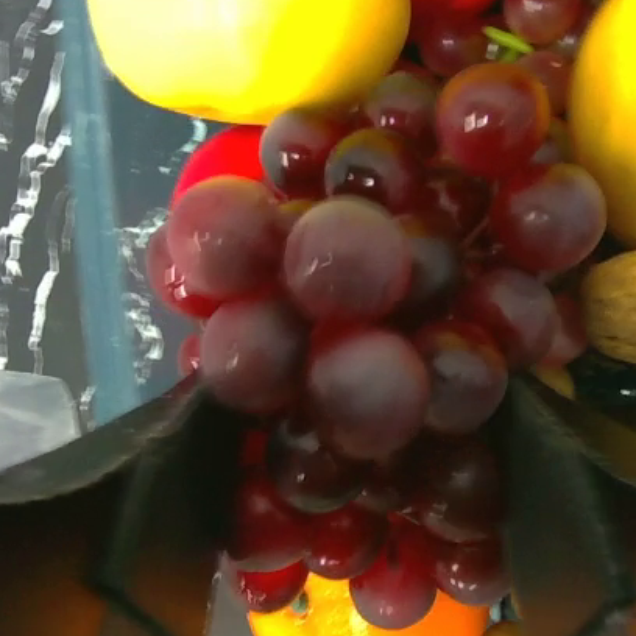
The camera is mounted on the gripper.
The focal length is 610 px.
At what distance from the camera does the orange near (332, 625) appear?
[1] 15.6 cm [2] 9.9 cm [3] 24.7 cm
1
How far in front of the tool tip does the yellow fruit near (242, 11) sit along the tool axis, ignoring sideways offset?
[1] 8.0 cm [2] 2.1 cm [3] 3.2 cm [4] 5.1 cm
4
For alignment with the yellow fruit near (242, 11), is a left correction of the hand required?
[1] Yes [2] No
1
